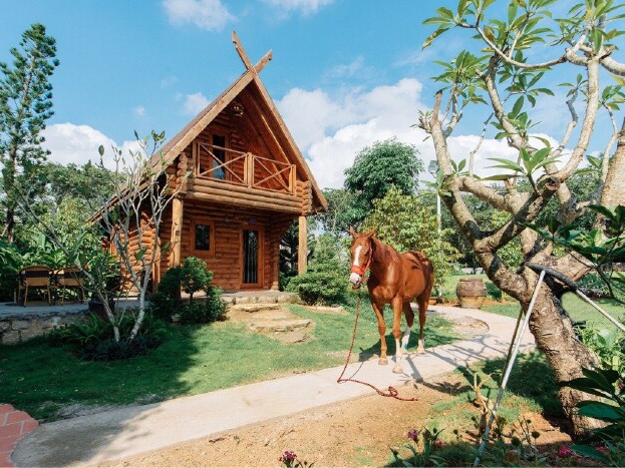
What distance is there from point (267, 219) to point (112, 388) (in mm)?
9672

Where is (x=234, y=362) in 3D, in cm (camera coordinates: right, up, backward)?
(-134, -221, -608)

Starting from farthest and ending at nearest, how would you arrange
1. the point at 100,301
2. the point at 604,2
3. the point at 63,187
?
the point at 63,187 > the point at 100,301 > the point at 604,2

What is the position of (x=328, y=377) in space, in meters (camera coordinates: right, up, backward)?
(0.24, -2.09, -5.12)

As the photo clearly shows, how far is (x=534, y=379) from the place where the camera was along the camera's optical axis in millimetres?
4755

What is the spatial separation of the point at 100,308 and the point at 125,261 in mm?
1630

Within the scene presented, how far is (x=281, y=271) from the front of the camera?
53.3 feet

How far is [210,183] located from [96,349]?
5.54 metres

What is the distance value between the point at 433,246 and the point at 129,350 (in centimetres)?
1048

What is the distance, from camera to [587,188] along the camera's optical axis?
30.9 m

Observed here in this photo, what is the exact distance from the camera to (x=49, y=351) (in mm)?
6135

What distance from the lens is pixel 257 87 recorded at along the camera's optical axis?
11.2 meters

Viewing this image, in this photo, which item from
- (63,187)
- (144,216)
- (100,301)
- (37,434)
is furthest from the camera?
(63,187)

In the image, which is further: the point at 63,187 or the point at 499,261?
the point at 63,187

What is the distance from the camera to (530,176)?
2340 mm

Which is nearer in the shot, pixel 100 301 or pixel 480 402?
pixel 480 402

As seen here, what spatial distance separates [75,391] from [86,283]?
15.0 feet

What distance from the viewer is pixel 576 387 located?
4.46ft

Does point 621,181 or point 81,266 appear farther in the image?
point 81,266

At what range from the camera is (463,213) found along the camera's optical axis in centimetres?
372

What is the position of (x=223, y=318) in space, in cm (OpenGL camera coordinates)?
(-226, -213, -895)

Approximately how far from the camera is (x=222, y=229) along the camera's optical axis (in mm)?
12841

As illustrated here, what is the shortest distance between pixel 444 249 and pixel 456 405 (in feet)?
34.8
